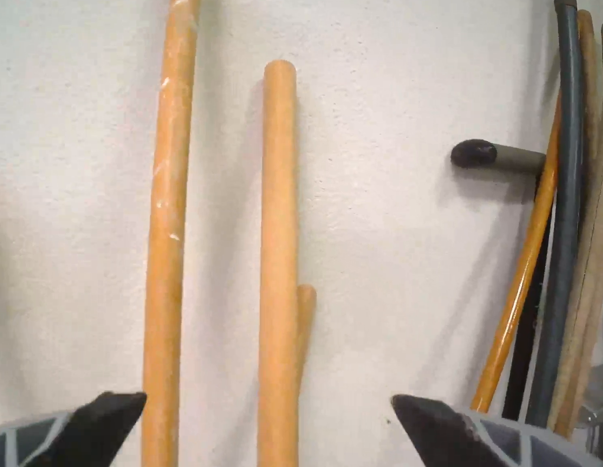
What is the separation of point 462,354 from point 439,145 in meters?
0.320

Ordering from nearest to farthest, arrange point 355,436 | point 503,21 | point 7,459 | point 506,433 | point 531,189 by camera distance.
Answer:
point 7,459
point 506,433
point 355,436
point 503,21
point 531,189

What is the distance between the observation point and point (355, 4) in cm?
44.0

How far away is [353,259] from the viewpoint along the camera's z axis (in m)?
0.478

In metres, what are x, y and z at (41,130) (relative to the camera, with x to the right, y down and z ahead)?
(-0.212, -0.091, 0.306)

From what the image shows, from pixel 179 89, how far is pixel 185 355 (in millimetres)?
252

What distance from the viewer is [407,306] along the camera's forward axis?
0.533 m

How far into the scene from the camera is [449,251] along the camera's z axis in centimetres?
55.8

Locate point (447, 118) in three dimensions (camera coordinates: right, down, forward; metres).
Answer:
(0.188, -0.151, 0.526)

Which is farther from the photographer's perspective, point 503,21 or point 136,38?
point 503,21

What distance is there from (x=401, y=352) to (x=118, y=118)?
0.448m

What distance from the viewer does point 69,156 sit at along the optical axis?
0.319 metres

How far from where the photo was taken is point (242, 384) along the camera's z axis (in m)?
0.422

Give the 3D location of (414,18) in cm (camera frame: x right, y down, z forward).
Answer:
(13.5, -25.8, 48.2)

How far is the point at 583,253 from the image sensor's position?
517 mm

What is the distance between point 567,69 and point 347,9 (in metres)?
0.339

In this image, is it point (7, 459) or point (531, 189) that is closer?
point (7, 459)

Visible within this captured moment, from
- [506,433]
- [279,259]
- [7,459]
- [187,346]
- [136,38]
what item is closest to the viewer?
[7,459]

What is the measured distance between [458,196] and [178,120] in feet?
1.348

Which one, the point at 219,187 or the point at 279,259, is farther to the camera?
the point at 219,187

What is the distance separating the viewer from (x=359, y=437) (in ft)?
1.710

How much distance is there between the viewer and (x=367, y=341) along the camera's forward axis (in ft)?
1.659

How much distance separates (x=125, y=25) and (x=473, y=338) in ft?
2.016
